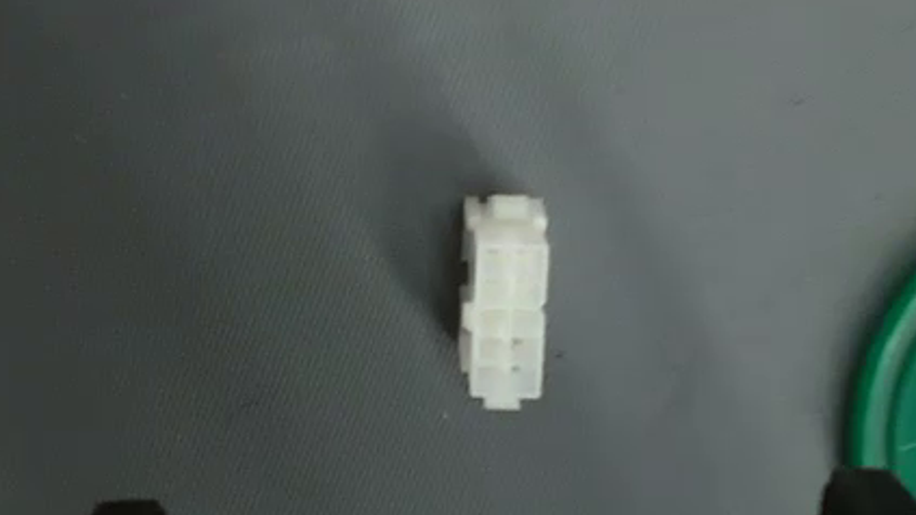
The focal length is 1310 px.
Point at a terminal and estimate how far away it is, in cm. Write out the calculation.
Position in the image: (509, 304)
Opposite edges: (504, 195), (504, 410)
Apparent size = 410 - 195 = 215 px
Actual size ≈ 2.9 cm
Depth = focal length * actual size / apparent size = 1310 * 2.9 / 215 = 17.7 cm
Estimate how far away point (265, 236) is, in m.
0.195
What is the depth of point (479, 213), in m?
0.179
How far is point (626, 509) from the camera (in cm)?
20.5
